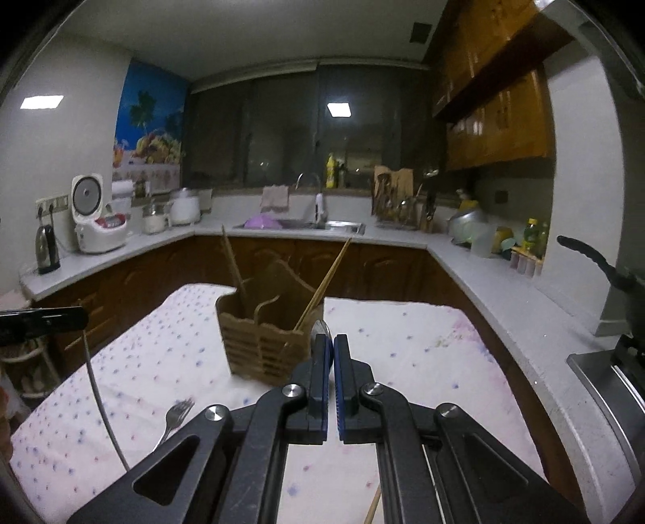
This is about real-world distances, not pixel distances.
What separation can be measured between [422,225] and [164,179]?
2.230 meters

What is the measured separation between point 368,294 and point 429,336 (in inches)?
35.28

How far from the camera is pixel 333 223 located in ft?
5.726

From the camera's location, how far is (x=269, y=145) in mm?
1912

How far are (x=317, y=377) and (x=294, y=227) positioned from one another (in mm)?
1623

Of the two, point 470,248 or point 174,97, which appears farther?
point 174,97

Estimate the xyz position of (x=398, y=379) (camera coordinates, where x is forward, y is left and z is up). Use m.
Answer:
(0.382, -0.119, -0.173)

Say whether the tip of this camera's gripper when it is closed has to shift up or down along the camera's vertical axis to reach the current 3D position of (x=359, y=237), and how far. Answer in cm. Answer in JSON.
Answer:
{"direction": "up", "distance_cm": 24.6}

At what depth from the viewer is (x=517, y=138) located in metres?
0.656

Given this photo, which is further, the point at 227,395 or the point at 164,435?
the point at 227,395

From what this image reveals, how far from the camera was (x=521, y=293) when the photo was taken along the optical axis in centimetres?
61.2

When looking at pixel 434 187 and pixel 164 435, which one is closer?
pixel 164 435

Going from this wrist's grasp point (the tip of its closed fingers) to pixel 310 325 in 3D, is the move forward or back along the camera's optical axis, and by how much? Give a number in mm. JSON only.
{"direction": "forward", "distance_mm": 184}

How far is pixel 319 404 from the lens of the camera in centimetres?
7.5

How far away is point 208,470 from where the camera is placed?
0.142 feet

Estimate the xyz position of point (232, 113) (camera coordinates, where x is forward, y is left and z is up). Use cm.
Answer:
(185.1, 89.9, 154.4)

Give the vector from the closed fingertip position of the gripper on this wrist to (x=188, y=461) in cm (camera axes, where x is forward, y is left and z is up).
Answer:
(-8.1, 4.1, -1.7)

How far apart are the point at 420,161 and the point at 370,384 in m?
2.038

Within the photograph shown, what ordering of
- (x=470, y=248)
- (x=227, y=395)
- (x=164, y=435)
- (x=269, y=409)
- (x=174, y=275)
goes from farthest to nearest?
(x=174, y=275)
(x=470, y=248)
(x=227, y=395)
(x=164, y=435)
(x=269, y=409)

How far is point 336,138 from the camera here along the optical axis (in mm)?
1808

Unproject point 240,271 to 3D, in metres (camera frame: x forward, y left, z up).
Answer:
(1.483, 0.541, 0.033)

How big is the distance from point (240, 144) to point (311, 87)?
2.685ft

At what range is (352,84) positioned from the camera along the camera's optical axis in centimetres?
163.8

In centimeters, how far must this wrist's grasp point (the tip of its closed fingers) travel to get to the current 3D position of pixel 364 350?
35.8

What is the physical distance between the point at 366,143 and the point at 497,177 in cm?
104.8

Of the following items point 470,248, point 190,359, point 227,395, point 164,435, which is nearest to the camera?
point 164,435

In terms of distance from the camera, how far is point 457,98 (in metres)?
1.029
